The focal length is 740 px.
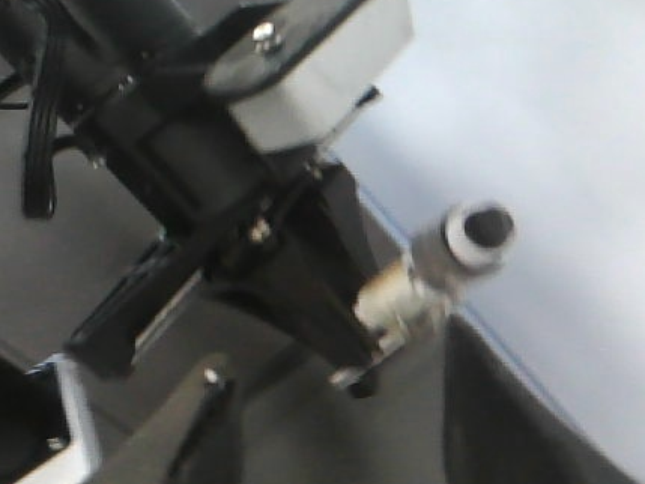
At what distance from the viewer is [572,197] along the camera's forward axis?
43.3 cm

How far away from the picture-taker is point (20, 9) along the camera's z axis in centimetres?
24.8

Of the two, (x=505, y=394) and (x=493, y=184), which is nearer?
(x=505, y=394)

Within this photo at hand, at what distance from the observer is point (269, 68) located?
0.184 metres

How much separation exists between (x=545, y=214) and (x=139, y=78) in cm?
30.0

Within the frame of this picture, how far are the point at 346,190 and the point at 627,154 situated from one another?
0.190m

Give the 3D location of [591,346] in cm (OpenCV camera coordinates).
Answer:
(16.4, 6.3, 45.7)

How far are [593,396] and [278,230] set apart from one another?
0.304 metres

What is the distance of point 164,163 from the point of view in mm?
237

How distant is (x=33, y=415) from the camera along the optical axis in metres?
0.518

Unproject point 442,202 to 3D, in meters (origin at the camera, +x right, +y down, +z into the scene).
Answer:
(0.092, -0.031, 0.565)

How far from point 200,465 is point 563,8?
0.374 m

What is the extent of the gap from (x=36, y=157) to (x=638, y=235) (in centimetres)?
30.4

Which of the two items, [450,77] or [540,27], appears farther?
[450,77]

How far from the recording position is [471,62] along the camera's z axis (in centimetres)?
48.0

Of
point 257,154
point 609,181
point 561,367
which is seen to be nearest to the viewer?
point 257,154

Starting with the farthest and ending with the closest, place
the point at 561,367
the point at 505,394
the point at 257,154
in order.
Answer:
the point at 561,367 → the point at 257,154 → the point at 505,394

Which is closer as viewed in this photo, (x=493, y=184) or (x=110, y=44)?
(x=110, y=44)

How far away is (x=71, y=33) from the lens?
245 mm

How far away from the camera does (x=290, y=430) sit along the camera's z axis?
1.352 metres

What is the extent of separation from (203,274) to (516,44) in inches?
10.77

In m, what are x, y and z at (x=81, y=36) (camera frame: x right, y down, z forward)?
(-0.080, -0.068, 0.245)

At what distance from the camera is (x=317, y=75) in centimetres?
18.2
